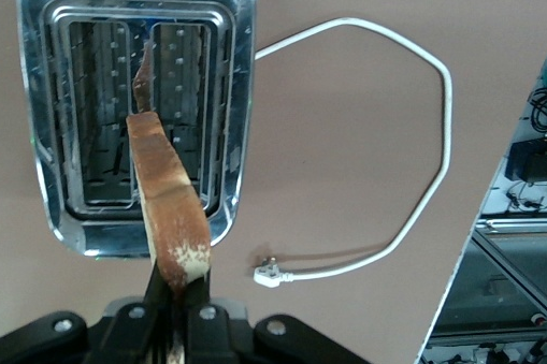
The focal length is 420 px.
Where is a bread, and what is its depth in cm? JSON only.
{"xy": [177, 228], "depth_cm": 13.7}
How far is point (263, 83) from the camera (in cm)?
47.8
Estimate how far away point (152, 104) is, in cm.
29.0
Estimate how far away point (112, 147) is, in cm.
33.8
